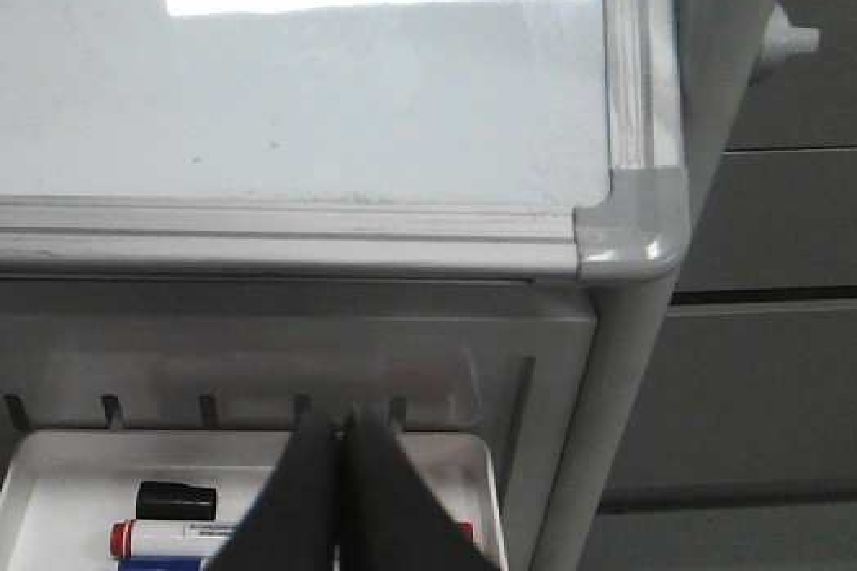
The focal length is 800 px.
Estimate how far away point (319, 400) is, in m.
0.344
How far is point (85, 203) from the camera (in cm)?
22.8
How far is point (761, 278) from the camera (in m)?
0.834
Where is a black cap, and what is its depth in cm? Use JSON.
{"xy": [161, 499], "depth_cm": 33.6}
